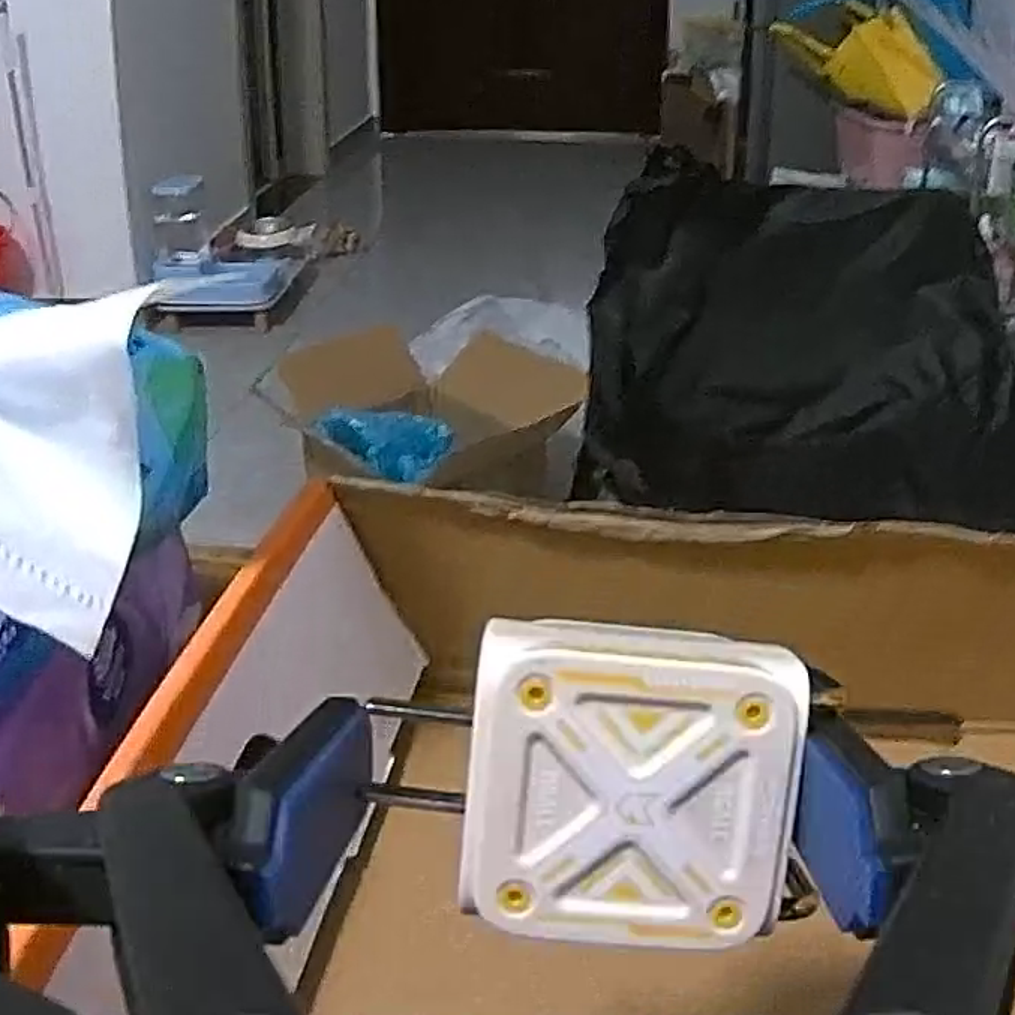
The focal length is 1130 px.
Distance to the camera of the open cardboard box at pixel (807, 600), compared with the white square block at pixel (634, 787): farther.
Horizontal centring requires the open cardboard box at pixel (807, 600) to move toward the left.
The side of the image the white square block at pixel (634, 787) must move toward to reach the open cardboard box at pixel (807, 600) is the right.
